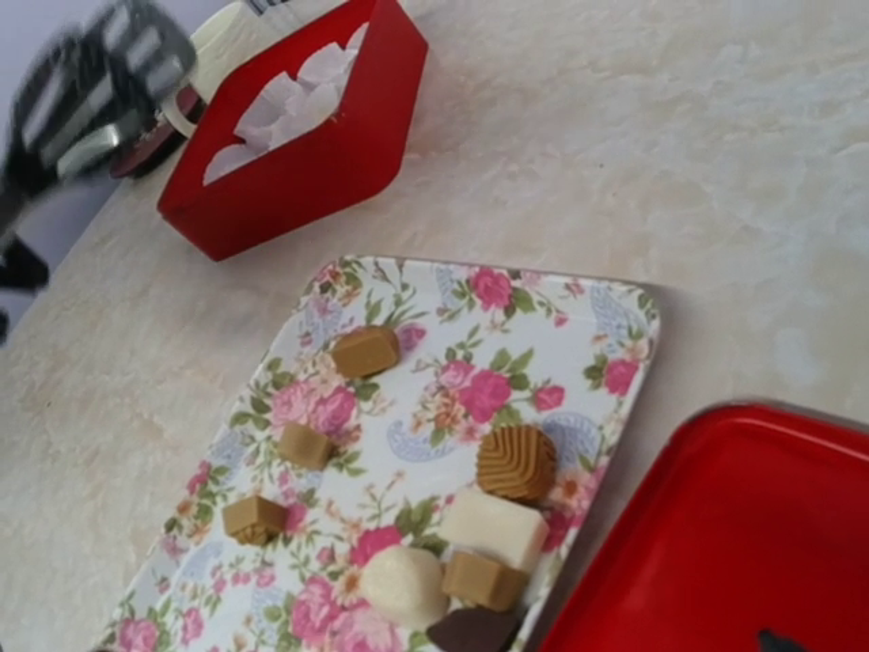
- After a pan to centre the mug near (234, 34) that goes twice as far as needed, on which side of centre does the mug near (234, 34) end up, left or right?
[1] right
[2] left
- [1] right
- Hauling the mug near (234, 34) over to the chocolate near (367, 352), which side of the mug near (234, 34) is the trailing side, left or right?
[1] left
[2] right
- [1] left
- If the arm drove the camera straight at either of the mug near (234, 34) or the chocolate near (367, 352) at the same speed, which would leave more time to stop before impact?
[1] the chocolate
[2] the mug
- [2] the mug
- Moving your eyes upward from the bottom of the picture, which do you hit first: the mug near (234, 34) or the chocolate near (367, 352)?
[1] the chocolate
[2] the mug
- [1] the chocolate
